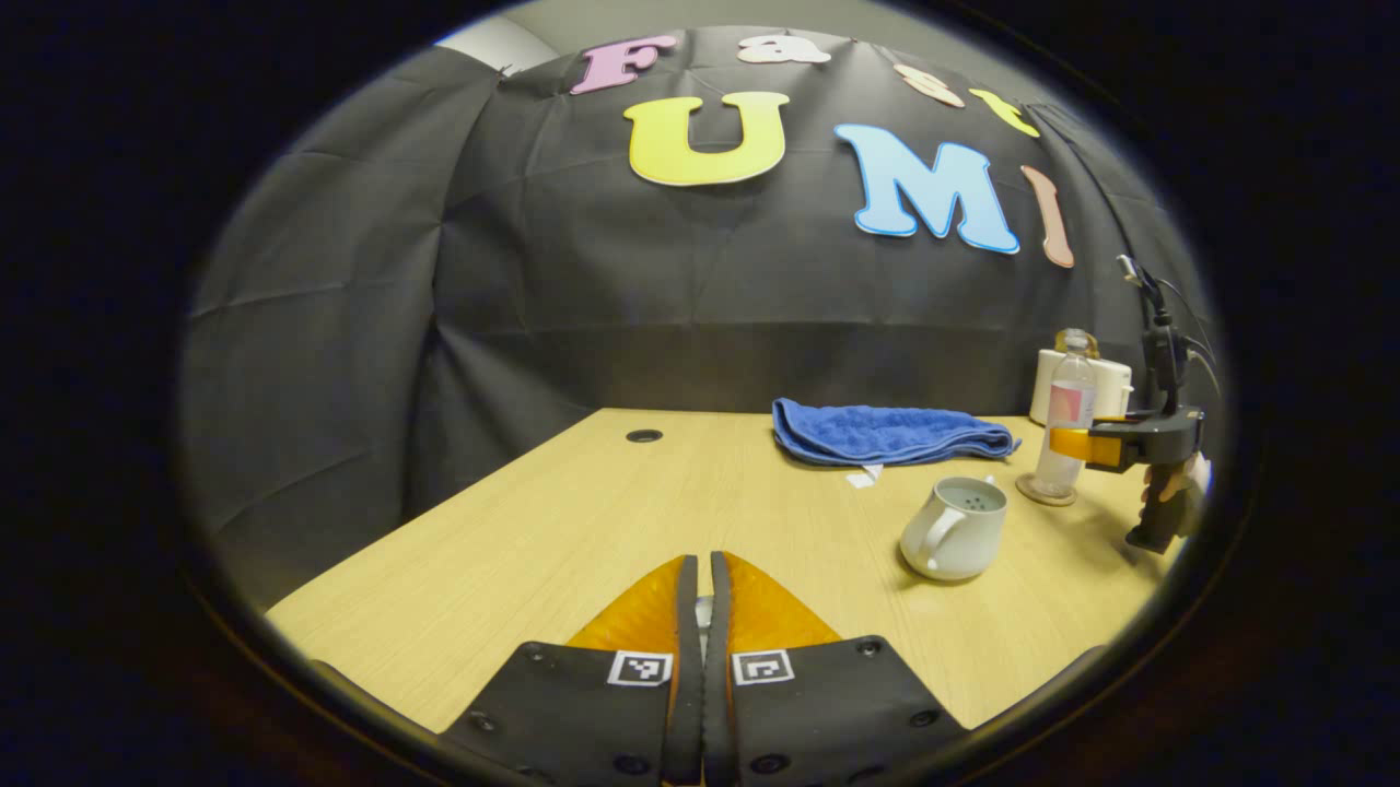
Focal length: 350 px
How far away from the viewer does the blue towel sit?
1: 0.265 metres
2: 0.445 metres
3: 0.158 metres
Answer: 2: 0.445 metres
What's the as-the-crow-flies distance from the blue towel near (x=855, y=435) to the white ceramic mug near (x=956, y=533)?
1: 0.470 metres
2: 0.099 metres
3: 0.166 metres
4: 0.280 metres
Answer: 4: 0.280 metres
